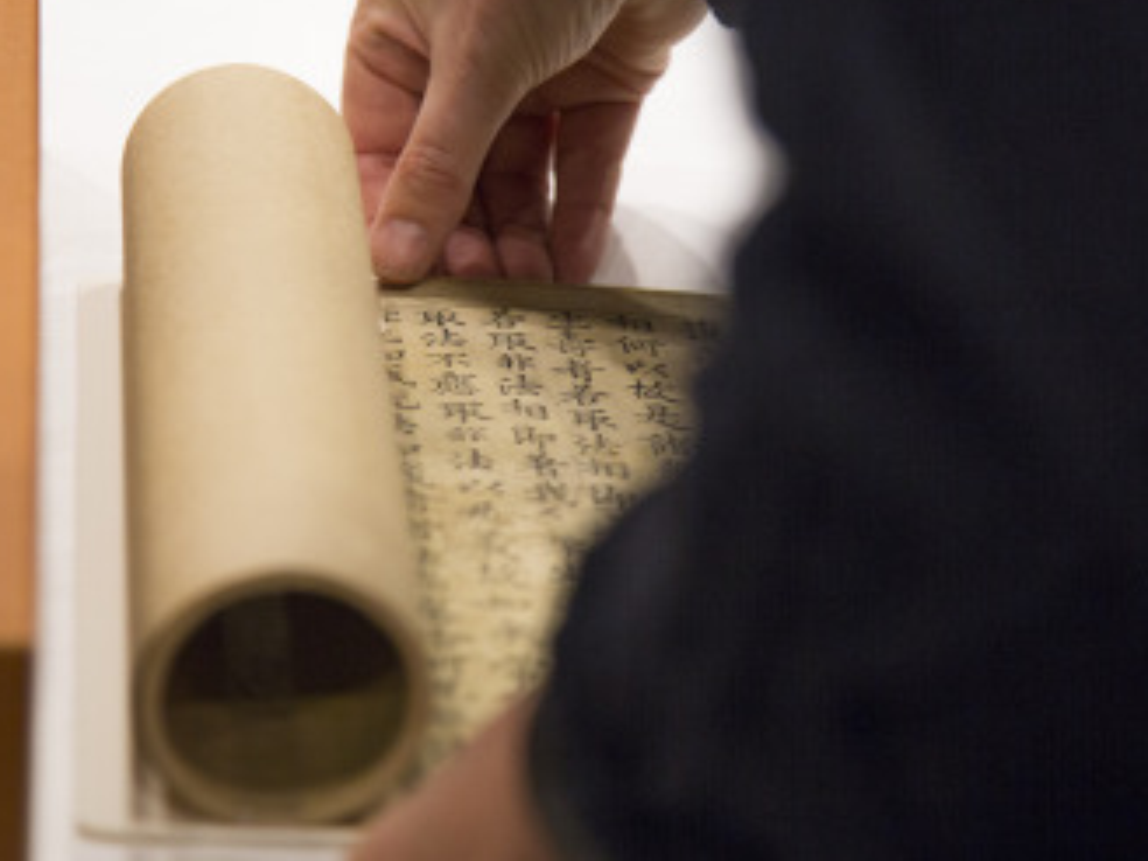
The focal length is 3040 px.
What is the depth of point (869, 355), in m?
0.592
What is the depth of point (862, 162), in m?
0.595
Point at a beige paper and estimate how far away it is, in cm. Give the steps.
Location: (264, 460)
Endpoints: (229, 68), (292, 817)
Size in the image = sqrt((292 - 229)^2 + (817 - 68)^2) = 752 px
Actual size: about 19.0 cm
Distance from the camera = focal length * actual size / size in the image = 3040 * 19.0 / 752 = 76.8 cm
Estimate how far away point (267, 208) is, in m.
0.838
